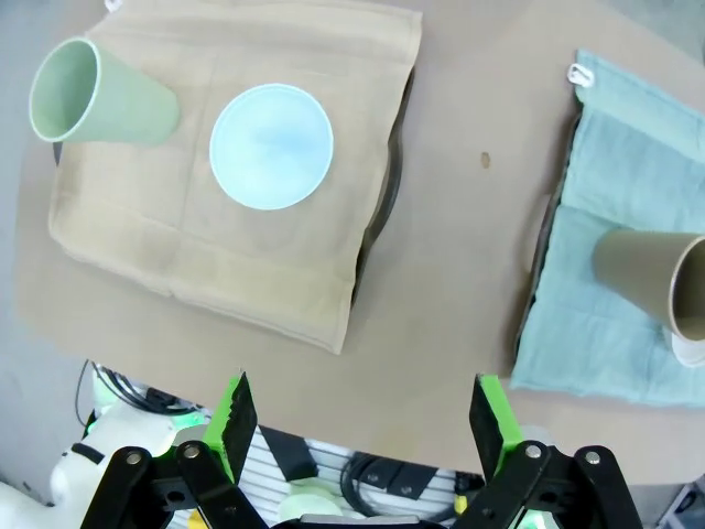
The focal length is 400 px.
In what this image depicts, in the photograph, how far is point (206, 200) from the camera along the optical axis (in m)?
0.400

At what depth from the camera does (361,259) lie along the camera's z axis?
38.6 cm

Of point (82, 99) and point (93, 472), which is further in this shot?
point (93, 472)

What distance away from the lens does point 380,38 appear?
35.8 cm

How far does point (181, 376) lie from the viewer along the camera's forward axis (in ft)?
1.494

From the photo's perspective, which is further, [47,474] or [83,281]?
[47,474]

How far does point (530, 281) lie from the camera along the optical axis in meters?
0.400

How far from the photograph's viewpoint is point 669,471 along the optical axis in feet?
1.426

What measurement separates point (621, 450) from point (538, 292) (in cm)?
29.6

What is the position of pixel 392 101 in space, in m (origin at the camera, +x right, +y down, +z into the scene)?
(0.037, -0.163, 0.357)

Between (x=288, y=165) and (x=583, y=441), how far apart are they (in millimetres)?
484

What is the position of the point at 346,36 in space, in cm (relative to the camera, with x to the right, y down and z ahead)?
(-0.7, -23.5, 35.1)

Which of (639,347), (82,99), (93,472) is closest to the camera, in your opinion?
(82,99)

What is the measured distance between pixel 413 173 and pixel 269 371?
269 millimetres

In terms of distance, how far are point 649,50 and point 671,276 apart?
313 millimetres

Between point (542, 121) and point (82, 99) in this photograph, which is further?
point (542, 121)

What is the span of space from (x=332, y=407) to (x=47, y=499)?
8.976 feet

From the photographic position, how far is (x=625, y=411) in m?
0.420

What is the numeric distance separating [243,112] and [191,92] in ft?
0.352

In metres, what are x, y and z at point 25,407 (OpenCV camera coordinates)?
(-1.823, 0.744, 1.596)

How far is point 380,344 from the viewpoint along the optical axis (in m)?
0.426

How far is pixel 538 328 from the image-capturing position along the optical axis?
1.278 feet

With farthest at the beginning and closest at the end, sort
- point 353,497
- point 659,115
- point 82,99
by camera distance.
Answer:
1. point 353,497
2. point 659,115
3. point 82,99
